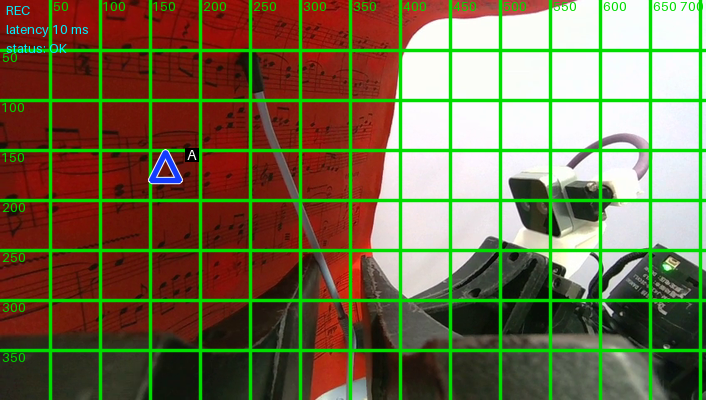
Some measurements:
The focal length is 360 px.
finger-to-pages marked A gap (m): 0.074
